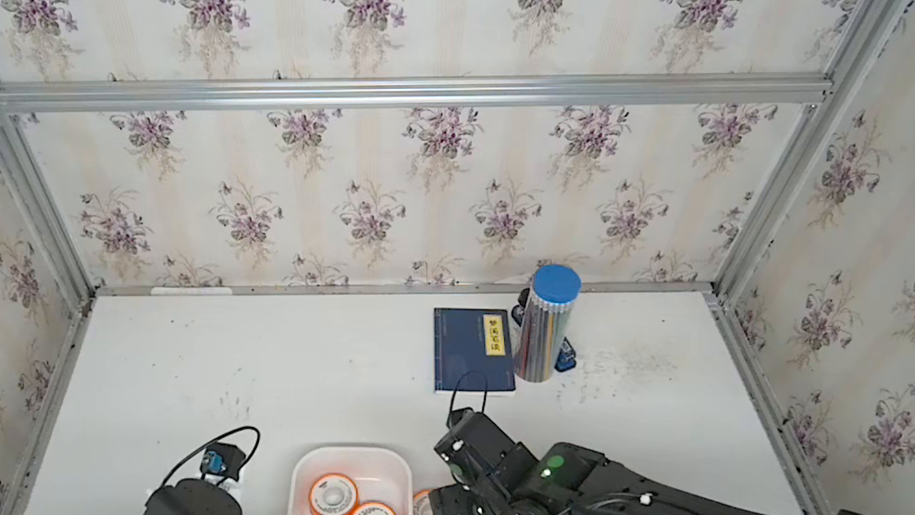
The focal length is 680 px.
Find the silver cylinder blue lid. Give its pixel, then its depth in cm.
(541, 317), 98.7 cm
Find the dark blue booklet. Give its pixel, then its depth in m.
(472, 346), 1.140 m
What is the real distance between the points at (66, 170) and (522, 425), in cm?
82.9
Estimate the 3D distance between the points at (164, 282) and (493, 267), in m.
0.613
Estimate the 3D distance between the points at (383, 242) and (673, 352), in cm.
53.6
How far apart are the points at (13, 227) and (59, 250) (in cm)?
10.0
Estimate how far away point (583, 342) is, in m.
1.152
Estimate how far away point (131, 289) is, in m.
1.260
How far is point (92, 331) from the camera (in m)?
1.177
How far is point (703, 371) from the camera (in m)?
1.134
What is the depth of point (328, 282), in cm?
126.6
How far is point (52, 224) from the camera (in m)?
1.120
